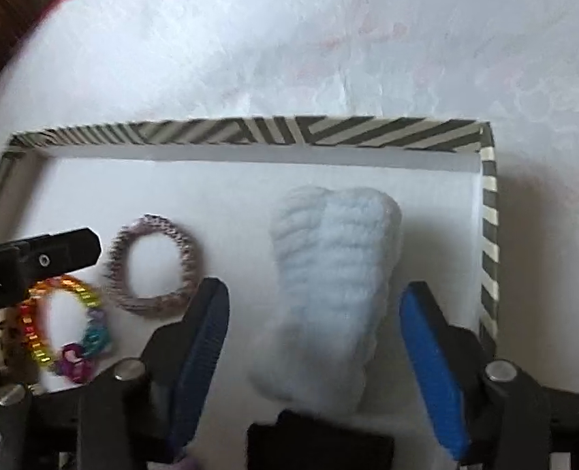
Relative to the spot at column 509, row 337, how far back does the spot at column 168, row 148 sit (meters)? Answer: 0.081
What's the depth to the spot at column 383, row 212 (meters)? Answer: 0.138
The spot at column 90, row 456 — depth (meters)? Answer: 0.058
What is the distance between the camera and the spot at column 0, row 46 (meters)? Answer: 0.461
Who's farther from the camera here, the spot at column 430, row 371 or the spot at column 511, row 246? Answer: spot at column 511, row 246
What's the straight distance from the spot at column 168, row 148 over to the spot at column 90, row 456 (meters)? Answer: 0.189
